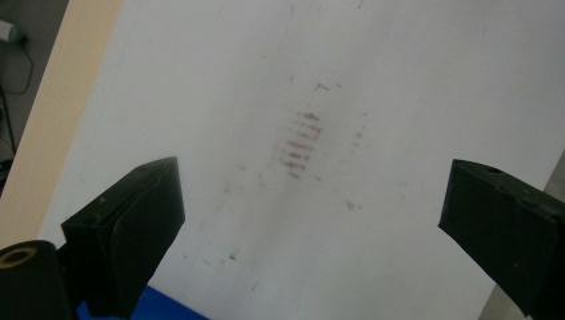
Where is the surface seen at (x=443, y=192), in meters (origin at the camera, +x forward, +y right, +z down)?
(0.295, 0.164, 0.033)

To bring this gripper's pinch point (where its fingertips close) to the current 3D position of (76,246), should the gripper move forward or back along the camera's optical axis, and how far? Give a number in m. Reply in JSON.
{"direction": "back", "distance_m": 0.054}

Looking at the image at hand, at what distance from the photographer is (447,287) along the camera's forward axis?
0.969ft

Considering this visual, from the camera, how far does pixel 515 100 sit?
0.284 meters

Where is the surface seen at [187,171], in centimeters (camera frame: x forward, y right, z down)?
(33.6, -11.1, 1.3)

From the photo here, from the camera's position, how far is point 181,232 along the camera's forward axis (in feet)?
1.109

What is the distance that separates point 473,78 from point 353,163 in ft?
0.480

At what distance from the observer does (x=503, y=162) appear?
28.6 centimetres

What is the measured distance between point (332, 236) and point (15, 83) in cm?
150.3

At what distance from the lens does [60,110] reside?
381 millimetres

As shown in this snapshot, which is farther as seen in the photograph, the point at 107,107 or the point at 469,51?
the point at 107,107

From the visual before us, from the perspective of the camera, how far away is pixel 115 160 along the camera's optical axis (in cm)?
35.1

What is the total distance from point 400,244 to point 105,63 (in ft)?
1.314

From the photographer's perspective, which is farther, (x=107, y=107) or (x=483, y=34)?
(x=107, y=107)

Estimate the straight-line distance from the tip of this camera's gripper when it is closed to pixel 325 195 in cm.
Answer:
20.4

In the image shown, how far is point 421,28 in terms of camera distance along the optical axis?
296mm

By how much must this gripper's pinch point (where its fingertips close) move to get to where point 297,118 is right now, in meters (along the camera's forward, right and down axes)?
(0.202, 0.007, -0.054)

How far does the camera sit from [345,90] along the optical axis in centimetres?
30.8

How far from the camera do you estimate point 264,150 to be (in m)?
0.322

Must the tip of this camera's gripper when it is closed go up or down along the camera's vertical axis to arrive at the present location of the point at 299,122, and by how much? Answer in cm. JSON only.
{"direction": "up", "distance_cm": 4.9}

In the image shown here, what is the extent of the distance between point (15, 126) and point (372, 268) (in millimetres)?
1510

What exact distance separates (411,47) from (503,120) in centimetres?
11.7

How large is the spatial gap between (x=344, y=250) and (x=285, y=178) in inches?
3.92

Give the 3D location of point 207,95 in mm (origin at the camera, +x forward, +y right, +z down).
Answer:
(331, -87, -75)
